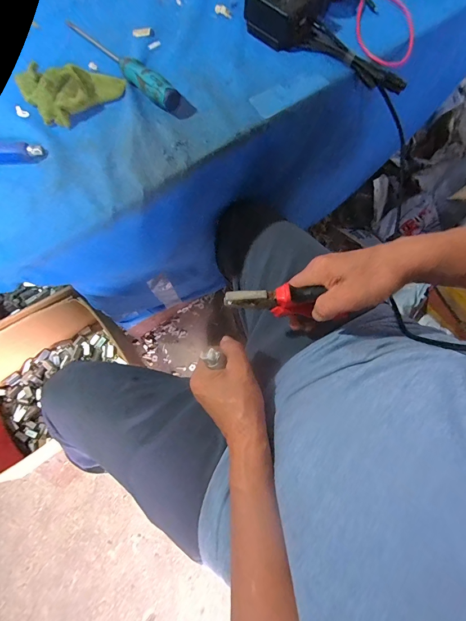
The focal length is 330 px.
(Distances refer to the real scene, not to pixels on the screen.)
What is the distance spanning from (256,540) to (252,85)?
537 mm

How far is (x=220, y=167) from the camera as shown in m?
0.466

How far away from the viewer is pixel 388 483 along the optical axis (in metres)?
0.236

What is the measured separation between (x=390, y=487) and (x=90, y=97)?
1.764 ft

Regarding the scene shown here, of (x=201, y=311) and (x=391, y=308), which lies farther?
(x=201, y=311)

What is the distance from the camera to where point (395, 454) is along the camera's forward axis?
0.798ft

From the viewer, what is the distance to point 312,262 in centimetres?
33.5

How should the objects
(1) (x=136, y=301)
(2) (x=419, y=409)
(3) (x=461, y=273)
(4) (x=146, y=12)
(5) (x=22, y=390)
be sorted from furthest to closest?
1. (5) (x=22, y=390)
2. (1) (x=136, y=301)
3. (4) (x=146, y=12)
4. (3) (x=461, y=273)
5. (2) (x=419, y=409)

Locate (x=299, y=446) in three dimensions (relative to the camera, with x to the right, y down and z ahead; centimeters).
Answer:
(6.1, 12.4, 30.0)

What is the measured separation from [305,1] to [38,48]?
1.279 ft

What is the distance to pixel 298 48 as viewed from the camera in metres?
0.461

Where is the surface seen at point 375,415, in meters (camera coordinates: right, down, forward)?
(0.118, 0.087, 0.270)

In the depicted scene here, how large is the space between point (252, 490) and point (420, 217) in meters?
0.918

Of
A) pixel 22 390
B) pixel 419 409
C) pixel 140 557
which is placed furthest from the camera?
pixel 22 390

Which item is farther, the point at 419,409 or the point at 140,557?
the point at 140,557

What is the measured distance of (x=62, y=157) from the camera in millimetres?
405

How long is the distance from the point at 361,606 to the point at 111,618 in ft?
2.807

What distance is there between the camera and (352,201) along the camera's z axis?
3.554 ft

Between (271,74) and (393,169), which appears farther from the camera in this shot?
(393,169)

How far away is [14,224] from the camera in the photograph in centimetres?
37.7

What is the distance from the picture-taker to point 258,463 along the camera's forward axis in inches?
12.16

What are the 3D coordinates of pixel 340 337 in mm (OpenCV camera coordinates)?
(125, 31, 382)

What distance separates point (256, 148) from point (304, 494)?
44.6 centimetres
